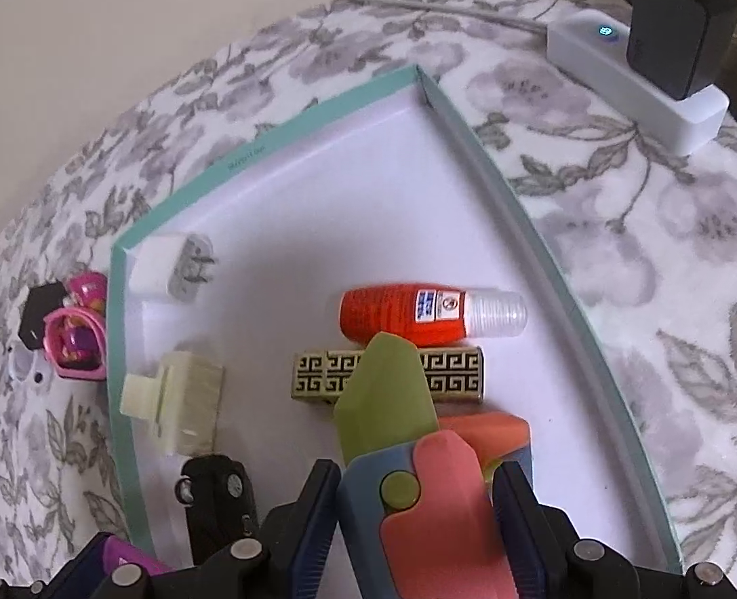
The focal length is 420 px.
**i need the depth for the point at column 161, row 292
Reply in plain English.**
From the viewpoint of this photo, the point at column 161, row 292 is 21.8 cm away.

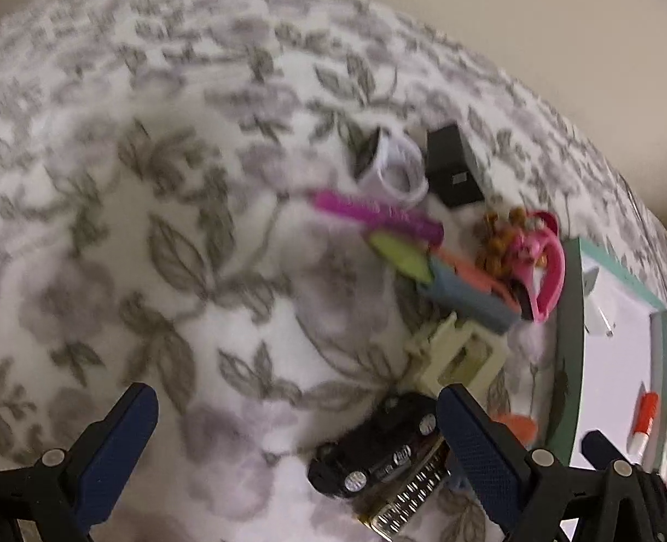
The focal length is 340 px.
**i need the depth for the point at column 330, row 142
Reply in plain English.**
From the viewpoint of this photo, the point at column 330, row 142 is 22.9 cm away.

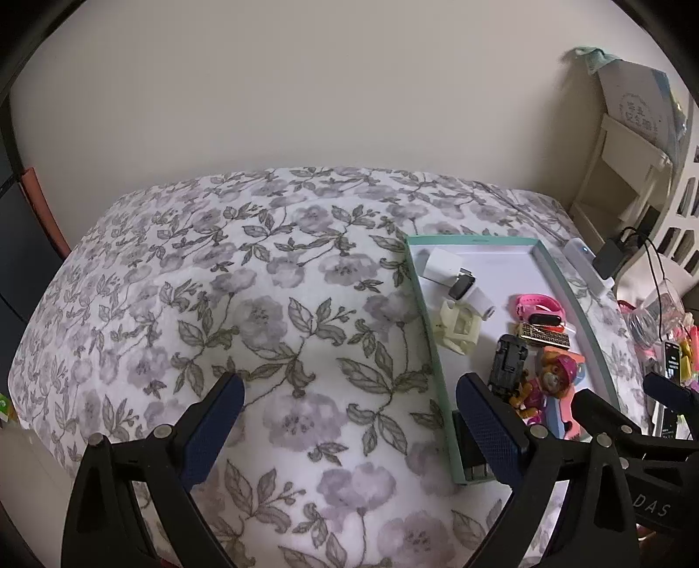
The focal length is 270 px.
**i need the depth for the point at column 307, row 463
Reply in plain English.**
From the viewpoint of this photo, the point at column 307, row 463 is 20.5 cm away.

